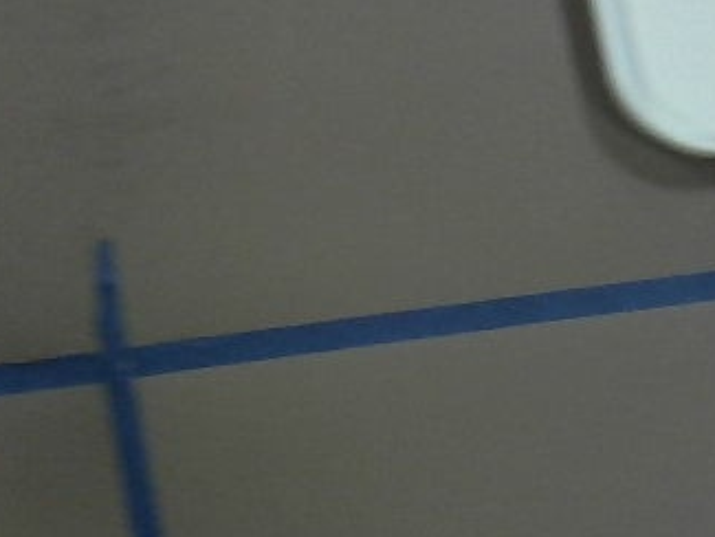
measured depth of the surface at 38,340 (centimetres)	33.0
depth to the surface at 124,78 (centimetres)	34.8
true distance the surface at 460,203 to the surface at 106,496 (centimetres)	14.9
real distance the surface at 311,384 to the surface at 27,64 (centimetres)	14.0
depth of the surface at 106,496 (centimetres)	32.0
